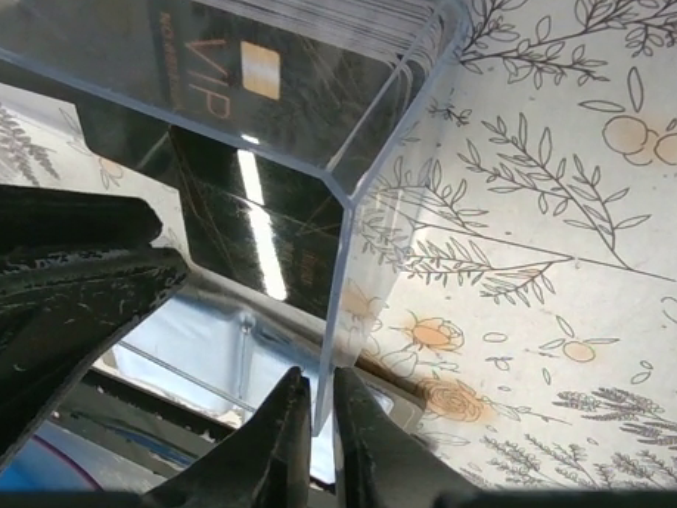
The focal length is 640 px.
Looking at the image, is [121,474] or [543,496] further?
[121,474]

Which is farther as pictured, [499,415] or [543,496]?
[499,415]

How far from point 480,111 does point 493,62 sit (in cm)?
1.3

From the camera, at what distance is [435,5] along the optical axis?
5.23 inches

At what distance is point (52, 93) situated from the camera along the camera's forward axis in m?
0.214

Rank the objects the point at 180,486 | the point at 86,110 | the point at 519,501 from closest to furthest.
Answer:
the point at 519,501 → the point at 180,486 → the point at 86,110

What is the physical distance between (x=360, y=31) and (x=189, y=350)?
194 millimetres

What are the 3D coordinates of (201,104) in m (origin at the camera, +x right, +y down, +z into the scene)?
(-0.029, -0.031, 0.135)

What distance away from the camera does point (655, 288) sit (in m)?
0.163

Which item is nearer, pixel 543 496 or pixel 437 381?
pixel 543 496

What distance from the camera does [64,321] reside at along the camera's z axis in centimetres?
12.8

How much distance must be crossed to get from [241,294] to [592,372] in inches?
5.13

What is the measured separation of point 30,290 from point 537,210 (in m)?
0.118

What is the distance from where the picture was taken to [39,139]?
0.784 feet

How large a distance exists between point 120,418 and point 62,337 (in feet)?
1.161

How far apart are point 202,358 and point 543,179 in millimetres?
184

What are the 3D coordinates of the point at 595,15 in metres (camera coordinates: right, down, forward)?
(0.048, -0.045, 0.125)

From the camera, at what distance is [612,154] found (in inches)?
5.62

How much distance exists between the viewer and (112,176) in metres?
0.235

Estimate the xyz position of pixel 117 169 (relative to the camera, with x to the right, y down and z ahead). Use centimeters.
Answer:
(-8.0, -3.0, 23.0)

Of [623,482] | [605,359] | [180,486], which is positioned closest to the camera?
[180,486]

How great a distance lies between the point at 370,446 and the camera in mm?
94

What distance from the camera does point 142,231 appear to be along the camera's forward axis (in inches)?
5.95
